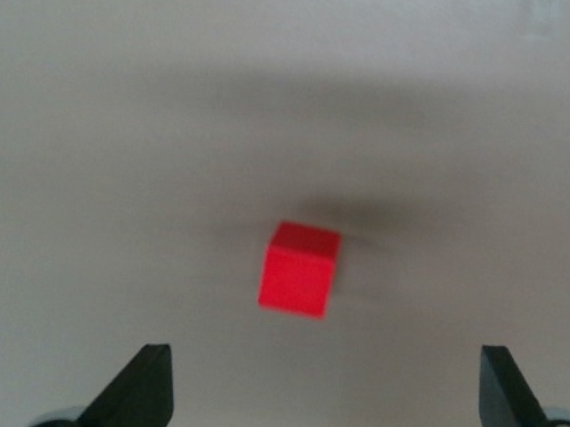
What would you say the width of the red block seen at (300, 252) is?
0.049 meters.
